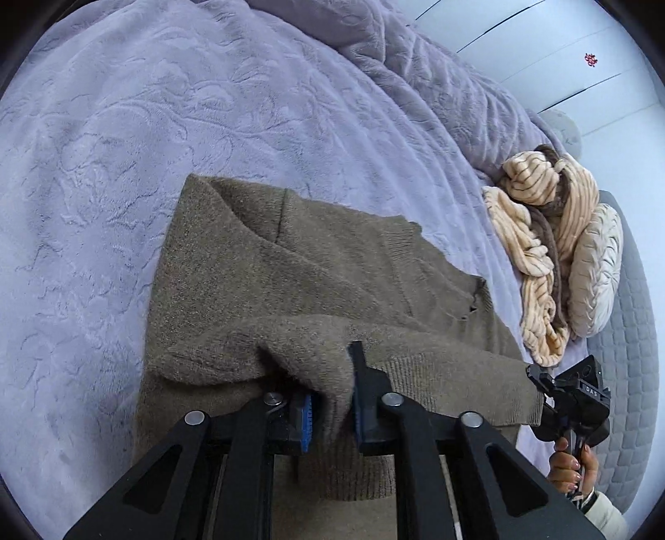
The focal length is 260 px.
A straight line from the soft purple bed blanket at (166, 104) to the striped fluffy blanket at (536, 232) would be 652mm long.
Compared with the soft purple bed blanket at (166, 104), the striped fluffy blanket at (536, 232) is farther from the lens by 327mm.
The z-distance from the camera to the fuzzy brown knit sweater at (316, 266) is 131mm.
